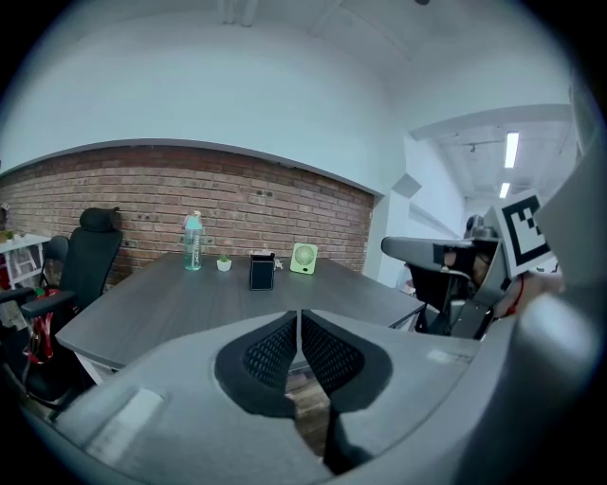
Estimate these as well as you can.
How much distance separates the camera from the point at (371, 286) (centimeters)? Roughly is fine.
approx. 70 cm
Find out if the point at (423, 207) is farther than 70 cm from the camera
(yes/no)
yes
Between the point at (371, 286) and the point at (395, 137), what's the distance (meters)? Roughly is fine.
approx. 1.49 m
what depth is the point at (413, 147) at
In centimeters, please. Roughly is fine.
approx. 113 cm
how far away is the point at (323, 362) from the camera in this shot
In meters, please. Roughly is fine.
approx. 0.08 m
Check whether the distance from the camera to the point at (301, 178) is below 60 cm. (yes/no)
no
